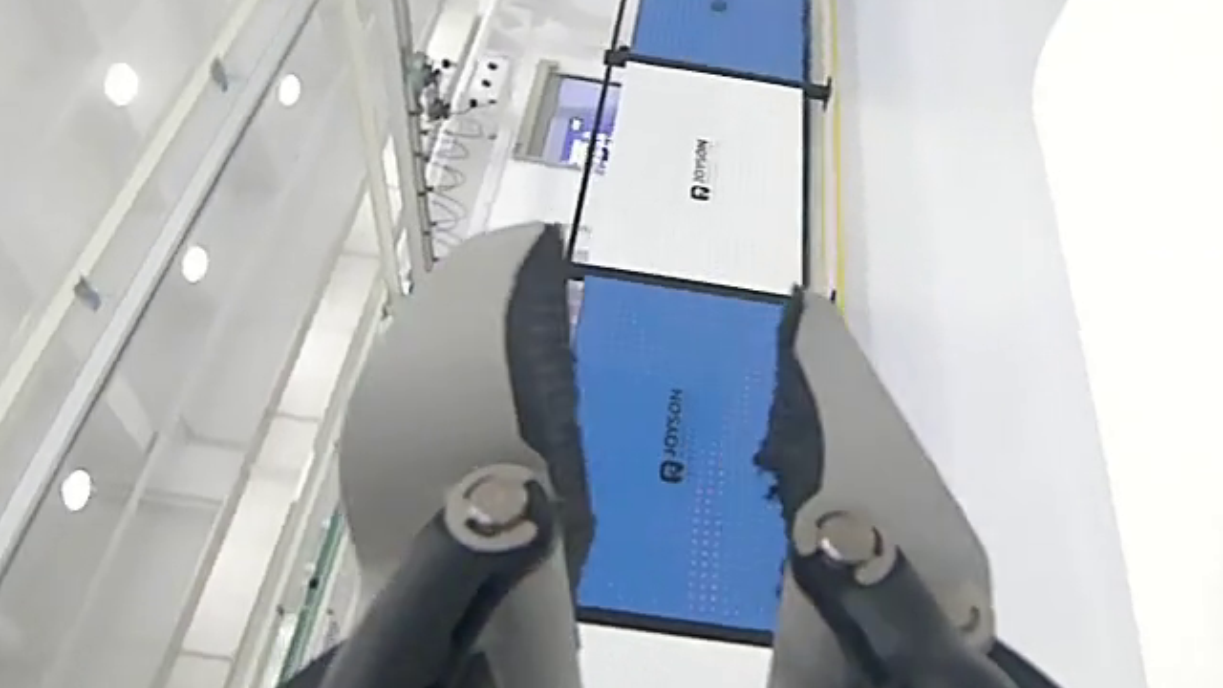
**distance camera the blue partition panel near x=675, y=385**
344.1 centimeters

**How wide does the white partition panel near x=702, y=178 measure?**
89.9 centimeters

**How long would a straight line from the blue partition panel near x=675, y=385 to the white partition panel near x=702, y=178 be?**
114.5 centimeters

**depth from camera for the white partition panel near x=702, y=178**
416.3 centimeters

